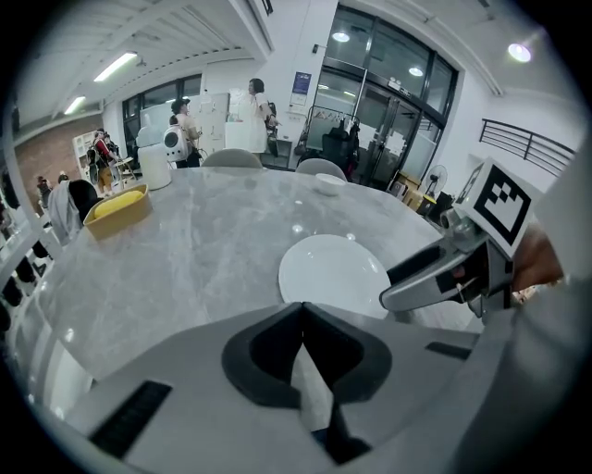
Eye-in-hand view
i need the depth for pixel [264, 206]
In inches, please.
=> 12.4
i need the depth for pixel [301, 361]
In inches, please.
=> 4.6
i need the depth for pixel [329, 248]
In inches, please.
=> 8.0
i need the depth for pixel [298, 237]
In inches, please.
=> 10.0
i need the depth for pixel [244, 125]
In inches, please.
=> 80.8
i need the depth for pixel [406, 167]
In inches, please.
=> 118.4
